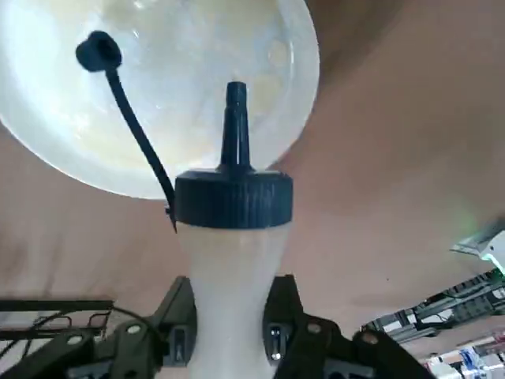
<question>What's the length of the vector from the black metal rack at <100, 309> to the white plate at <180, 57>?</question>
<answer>39.7 cm</answer>
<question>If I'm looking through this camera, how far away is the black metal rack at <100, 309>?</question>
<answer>43.3 cm</answer>
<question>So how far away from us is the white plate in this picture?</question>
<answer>17.7 cm</answer>
